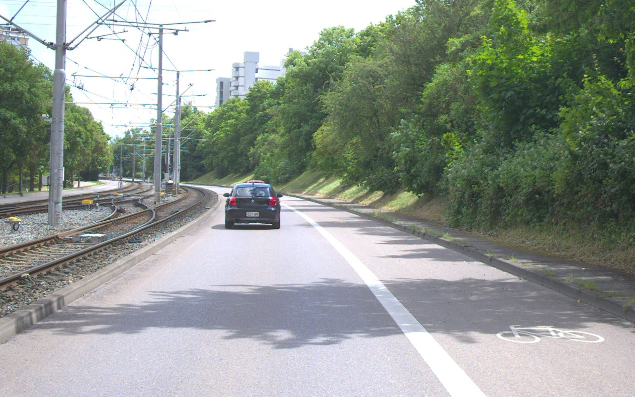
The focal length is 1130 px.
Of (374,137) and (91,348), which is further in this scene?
(374,137)

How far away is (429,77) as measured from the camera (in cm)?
4052

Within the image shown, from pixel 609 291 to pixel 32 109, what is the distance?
66.9 m

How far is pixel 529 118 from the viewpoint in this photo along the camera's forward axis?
95.3 ft

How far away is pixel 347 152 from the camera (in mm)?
67921

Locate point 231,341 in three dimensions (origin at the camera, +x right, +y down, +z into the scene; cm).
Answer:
(-80, 138, 1077)

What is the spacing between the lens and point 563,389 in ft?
27.5

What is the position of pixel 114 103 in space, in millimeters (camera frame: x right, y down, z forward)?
(-12136, -5485, 68367)

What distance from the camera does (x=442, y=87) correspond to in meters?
35.8

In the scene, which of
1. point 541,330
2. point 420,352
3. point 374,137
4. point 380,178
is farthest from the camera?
point 380,178

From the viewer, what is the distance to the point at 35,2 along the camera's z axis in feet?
112

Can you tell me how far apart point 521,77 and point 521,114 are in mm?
948

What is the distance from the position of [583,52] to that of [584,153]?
6.82 metres

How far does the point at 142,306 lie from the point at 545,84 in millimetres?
17873

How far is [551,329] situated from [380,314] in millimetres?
2087

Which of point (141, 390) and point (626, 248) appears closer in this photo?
point (141, 390)

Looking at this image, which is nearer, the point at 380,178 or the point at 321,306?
the point at 321,306

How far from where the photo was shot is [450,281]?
1721 cm

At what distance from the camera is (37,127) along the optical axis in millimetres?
78960

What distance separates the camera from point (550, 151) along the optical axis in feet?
81.6

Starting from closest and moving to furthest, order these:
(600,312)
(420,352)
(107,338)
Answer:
(420,352)
(107,338)
(600,312)

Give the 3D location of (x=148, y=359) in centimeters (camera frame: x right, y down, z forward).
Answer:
(-143, 140, 967)

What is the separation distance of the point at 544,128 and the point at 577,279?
11.7 metres
